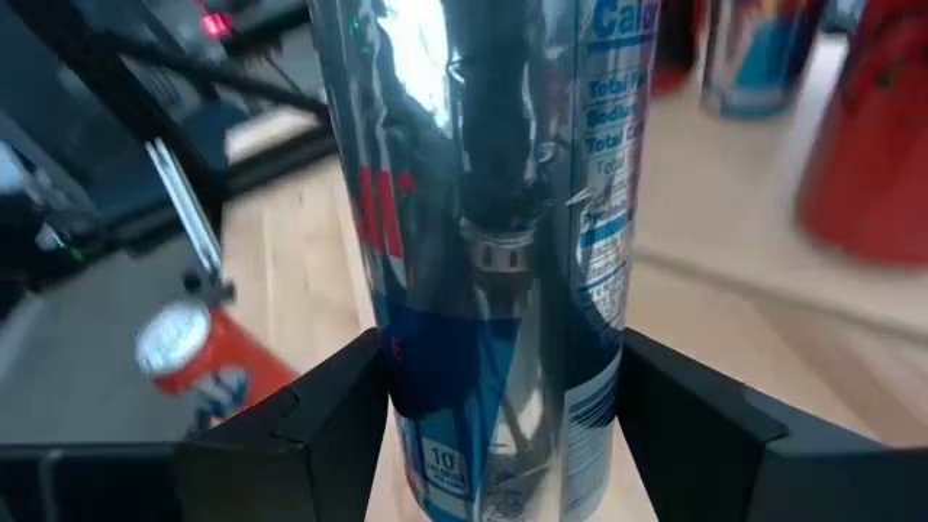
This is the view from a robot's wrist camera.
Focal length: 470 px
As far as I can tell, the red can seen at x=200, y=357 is 31.0 centimetres from the camera.
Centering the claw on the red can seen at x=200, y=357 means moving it 18.4 centimetres left and 11.1 centimetres down.
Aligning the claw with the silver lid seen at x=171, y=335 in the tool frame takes 21.0 centimetres left and 10.3 centimetres down.
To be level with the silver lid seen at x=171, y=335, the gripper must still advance 18.7 centimetres.
